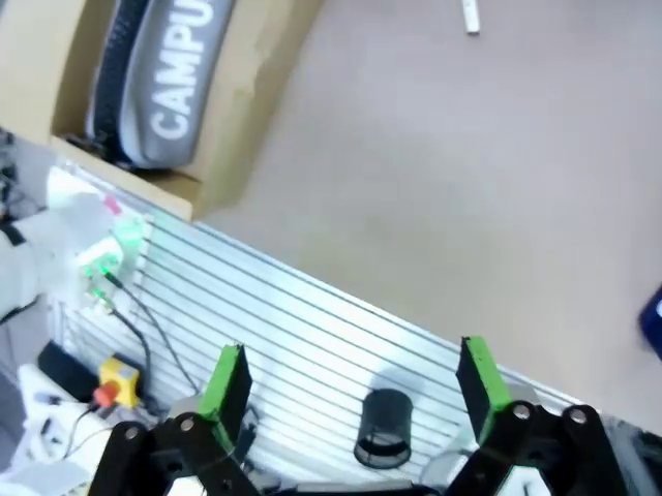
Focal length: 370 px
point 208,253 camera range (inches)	20.8
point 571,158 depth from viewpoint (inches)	10.9
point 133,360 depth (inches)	24.6
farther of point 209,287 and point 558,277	point 209,287
